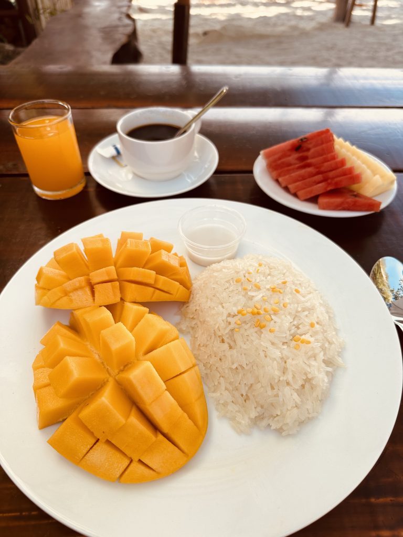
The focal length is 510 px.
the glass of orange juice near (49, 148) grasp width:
5.6 centimeters.
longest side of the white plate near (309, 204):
13.1 centimeters.
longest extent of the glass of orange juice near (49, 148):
10.0 centimeters.
